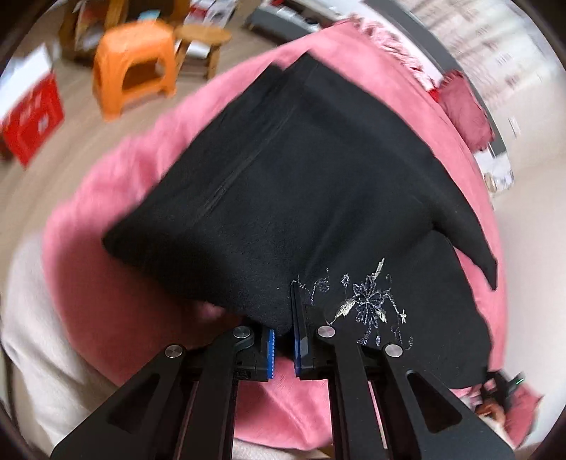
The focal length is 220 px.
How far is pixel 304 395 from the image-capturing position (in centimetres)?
13.3

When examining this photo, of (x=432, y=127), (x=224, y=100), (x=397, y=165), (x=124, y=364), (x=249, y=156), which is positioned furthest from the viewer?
(x=432, y=127)

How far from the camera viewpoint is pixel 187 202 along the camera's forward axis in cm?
12.6

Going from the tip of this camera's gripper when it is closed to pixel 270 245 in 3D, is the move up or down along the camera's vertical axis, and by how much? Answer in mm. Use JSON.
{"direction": "up", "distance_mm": 29}

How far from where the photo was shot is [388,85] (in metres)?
0.429

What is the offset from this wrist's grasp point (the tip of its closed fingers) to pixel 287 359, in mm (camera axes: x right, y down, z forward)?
(3, 47, -1)

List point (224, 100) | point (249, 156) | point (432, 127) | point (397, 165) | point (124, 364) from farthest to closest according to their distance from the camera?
point (432, 127) → point (397, 165) → point (224, 100) → point (249, 156) → point (124, 364)

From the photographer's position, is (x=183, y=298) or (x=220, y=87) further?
(x=220, y=87)

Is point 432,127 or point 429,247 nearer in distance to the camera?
point 429,247

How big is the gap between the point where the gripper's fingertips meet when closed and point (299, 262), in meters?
0.027

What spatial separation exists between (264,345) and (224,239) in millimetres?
70

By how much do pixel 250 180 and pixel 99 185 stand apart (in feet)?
0.375

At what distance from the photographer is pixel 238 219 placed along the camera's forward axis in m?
0.135

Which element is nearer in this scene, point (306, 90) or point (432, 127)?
point (306, 90)

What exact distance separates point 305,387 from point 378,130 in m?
0.288

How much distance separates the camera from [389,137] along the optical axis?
0.242 meters

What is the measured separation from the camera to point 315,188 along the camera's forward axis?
6.68 inches

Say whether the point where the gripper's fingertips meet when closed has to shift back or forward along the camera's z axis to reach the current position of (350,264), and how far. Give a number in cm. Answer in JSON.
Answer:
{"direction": "forward", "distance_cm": 3.5}

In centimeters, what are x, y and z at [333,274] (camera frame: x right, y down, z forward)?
(3.8, 2.9, 15.9)

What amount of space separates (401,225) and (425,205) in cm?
6.7

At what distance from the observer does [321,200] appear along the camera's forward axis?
6.63 inches

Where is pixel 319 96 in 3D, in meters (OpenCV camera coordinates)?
(0.040, -0.157, 0.206)

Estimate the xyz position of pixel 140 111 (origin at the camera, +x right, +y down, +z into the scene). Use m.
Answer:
(-0.521, -0.455, 0.568)

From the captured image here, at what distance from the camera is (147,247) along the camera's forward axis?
109mm

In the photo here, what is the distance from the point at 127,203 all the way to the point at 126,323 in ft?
0.255

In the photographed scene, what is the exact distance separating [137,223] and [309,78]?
0.250 m

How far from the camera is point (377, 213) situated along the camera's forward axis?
18.6 centimetres
